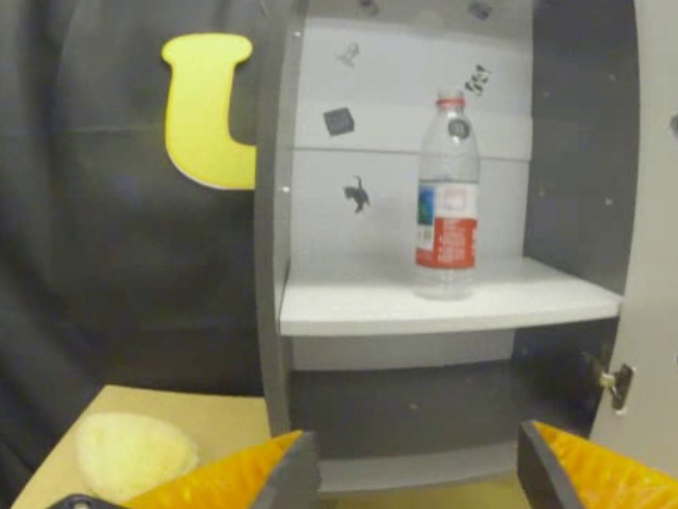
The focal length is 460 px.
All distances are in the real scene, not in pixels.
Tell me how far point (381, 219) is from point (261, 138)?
346 mm

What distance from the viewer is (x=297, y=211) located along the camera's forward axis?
2.128 feet

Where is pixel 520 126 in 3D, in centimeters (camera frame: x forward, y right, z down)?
(63.4, 28.1, -22.7)

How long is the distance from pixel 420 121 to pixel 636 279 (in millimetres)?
399

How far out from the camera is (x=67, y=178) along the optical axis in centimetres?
71.2

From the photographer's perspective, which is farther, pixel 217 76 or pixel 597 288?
pixel 217 76

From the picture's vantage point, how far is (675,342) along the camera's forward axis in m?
0.32

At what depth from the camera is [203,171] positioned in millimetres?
734

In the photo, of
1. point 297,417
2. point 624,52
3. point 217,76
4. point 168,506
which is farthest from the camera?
point 217,76

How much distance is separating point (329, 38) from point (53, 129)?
552mm

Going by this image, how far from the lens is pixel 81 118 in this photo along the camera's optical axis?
70.4 cm

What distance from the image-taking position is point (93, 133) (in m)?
0.71

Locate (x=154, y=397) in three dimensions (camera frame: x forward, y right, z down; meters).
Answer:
(0.790, -0.370, 0.319)

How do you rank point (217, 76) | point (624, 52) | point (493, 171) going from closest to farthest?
point (624, 52), point (493, 171), point (217, 76)

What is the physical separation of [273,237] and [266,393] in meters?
0.16

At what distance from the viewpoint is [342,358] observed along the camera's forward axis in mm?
668

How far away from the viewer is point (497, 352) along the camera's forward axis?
69.5 centimetres

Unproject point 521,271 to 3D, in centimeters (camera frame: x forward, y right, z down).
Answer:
(55.7, 24.0, 2.9)

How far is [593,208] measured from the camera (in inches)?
18.76

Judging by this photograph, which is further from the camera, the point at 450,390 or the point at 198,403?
the point at 198,403

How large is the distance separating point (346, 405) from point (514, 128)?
531 mm

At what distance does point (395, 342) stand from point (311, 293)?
258mm
